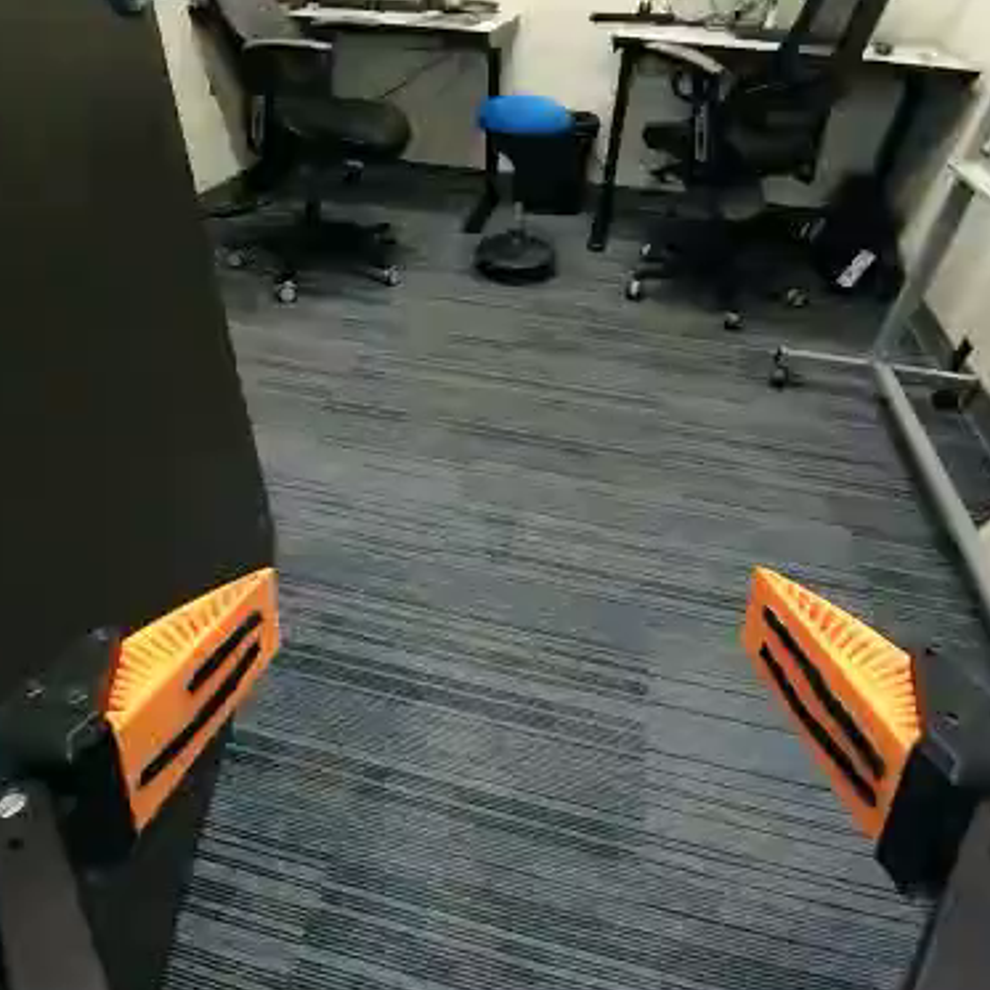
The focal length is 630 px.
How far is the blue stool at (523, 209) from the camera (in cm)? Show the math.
Actual size: about 60.5 cm
Opposite edges: (522, 282), (526, 97)
Size in pixels = sqrt((526 - 522)^2 + (282 - 97)^2) = 185 px
Depth = focal length * actual size / size in pixels = 630 * 60.5 / 185 = 206.0 cm
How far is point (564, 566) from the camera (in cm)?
134.3
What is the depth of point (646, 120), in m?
2.872
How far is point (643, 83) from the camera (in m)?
2.787
